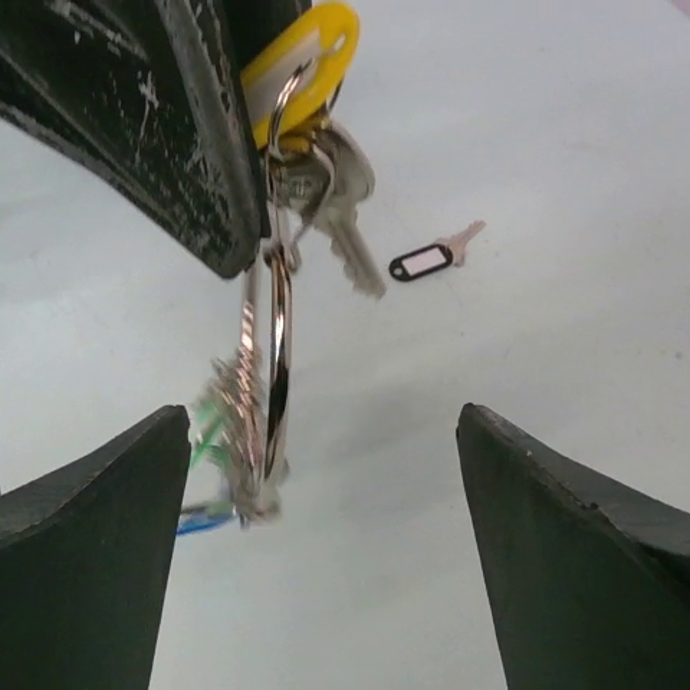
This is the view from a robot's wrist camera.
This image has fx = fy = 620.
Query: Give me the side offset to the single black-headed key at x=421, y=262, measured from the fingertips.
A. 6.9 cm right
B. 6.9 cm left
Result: A. 6.9 cm right
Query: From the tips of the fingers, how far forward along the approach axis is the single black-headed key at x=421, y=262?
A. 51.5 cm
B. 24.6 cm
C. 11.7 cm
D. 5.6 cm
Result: B. 24.6 cm
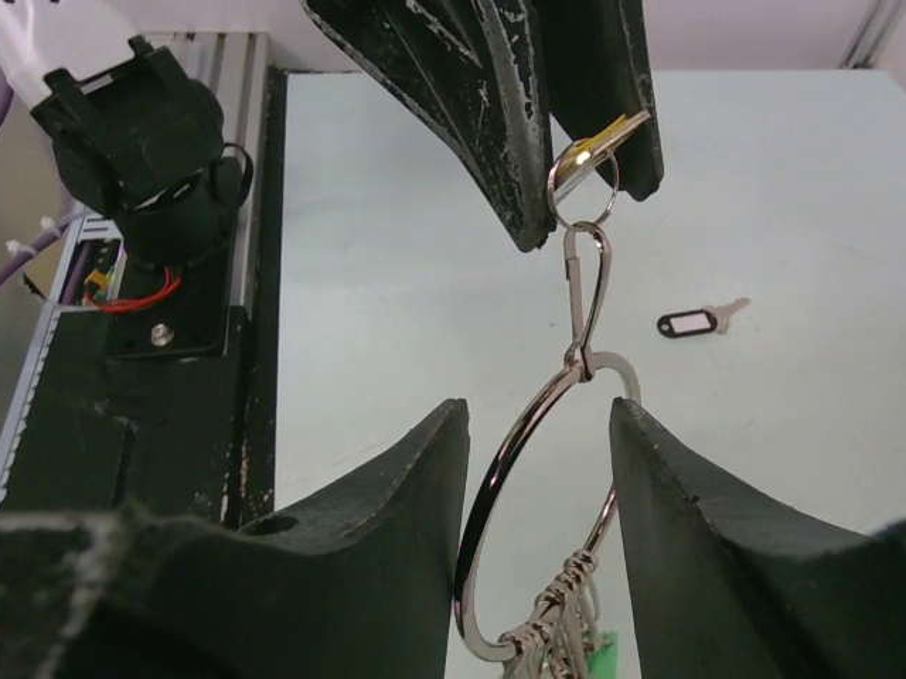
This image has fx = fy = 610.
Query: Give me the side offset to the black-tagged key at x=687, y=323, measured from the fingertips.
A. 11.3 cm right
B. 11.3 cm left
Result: A. 11.3 cm right
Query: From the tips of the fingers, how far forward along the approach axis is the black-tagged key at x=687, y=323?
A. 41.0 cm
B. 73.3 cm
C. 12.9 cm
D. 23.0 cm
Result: D. 23.0 cm
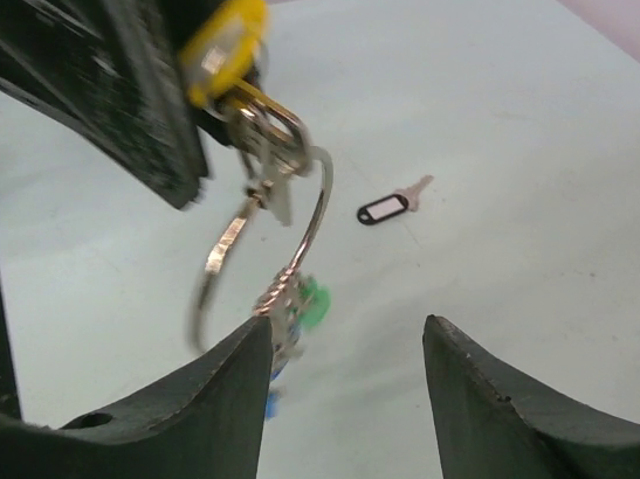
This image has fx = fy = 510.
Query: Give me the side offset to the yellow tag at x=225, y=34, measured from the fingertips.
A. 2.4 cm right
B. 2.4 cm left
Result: B. 2.4 cm left
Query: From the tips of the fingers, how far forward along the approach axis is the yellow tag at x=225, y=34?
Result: 1.7 cm
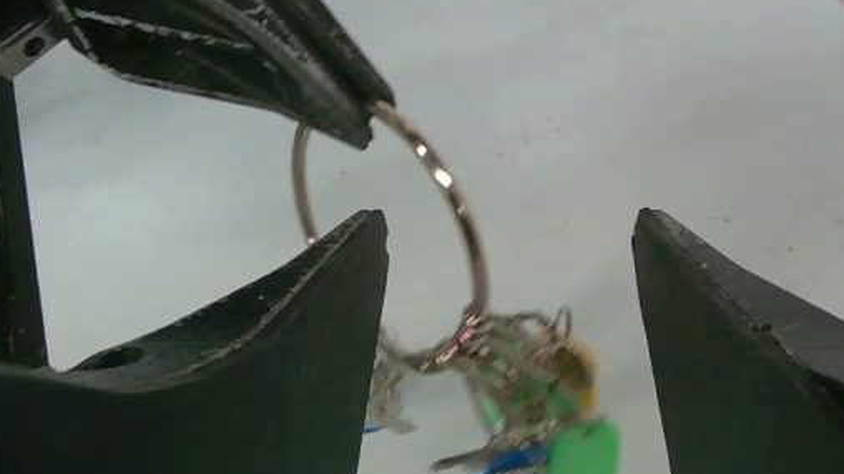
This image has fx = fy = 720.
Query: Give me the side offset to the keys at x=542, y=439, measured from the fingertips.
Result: 0.9 cm right
